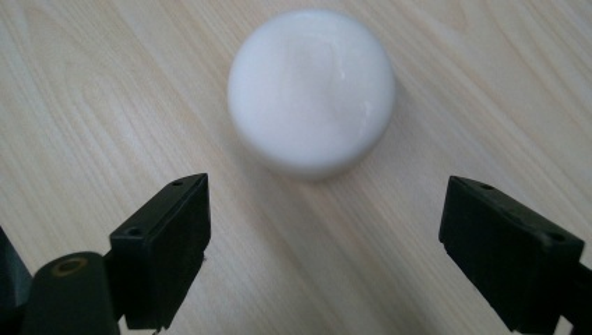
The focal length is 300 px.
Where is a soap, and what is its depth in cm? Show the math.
Location: (312, 87)
Endpoints: (251, 150), (369, 33)
Span in pixels = sqrt((369 - 251)^2 + (150 - 33)^2) = 166 px
Real span ≈ 6.1 cm
Distance from the camera = focal length * real span / span in pixels = 300 * 6.1 / 166 = 11.0 cm
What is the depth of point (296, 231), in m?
0.142
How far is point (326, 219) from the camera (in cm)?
14.2
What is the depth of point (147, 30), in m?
0.152
